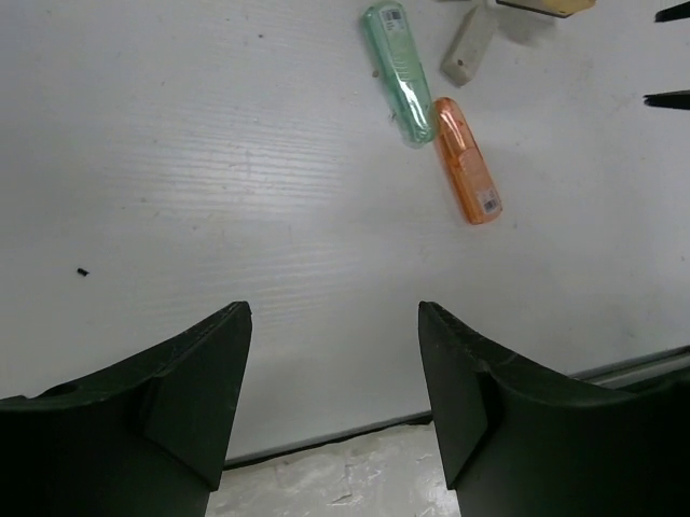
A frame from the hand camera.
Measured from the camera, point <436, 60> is 10.9 inches away.
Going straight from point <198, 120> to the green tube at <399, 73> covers 4.8 inches.
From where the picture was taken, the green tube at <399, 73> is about 9.9 inches away.
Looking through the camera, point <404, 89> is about 10.0 inches away.
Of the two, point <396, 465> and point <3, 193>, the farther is point <396, 465>.
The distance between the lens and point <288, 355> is 8.6 inches.
